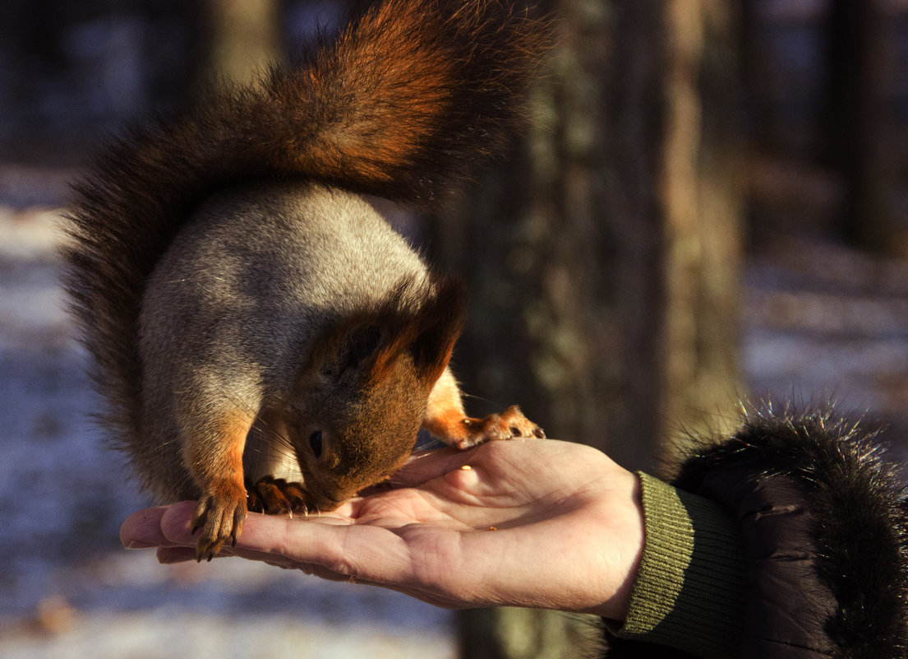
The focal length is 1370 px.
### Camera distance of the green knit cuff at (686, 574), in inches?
19.1 in

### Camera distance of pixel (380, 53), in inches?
19.8 in

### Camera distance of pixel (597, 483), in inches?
20.4 in

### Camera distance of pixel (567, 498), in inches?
20.4 in

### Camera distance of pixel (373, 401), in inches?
19.4 in

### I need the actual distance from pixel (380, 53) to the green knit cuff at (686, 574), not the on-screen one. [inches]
8.6 in

